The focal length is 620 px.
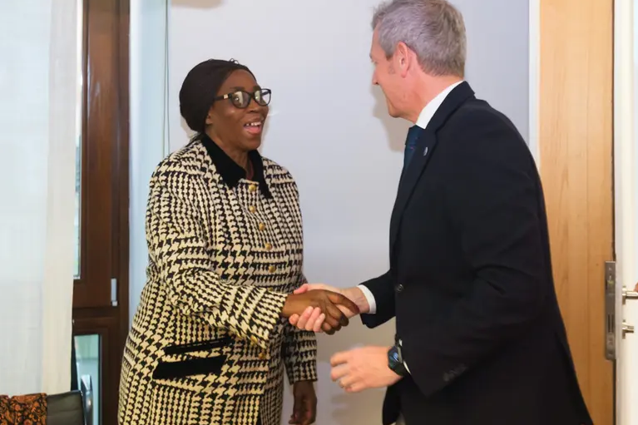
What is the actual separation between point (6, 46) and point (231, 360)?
122 centimetres

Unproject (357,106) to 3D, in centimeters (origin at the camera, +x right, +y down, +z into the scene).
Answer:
(15, -40, 235)

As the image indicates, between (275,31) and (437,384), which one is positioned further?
(275,31)

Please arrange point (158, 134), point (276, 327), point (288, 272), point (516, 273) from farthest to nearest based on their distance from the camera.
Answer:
1. point (158, 134)
2. point (288, 272)
3. point (276, 327)
4. point (516, 273)

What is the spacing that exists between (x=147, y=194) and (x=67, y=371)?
646 mm

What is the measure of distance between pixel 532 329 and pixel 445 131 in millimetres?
436

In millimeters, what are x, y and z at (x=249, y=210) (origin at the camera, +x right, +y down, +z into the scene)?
(-193, -5, 1711)

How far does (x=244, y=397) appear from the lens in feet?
5.34

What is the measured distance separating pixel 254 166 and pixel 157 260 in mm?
429

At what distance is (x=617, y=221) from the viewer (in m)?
1.82

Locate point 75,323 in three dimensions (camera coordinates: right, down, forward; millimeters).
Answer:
(-863, 395, 2194)

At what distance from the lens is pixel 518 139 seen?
121 cm

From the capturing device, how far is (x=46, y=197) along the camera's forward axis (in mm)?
1953

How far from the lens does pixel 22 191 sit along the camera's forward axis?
1.94 metres

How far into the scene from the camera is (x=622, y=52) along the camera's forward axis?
180cm

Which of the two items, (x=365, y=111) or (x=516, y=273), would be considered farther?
(x=365, y=111)

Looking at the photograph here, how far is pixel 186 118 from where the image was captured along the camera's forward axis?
181 centimetres

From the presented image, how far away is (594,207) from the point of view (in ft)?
6.26

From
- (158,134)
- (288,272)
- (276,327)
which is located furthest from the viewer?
(158,134)

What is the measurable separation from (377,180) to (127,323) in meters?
1.07

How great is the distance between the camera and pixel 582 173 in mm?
1926

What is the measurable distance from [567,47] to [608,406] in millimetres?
1128

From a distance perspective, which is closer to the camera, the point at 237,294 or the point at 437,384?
the point at 437,384
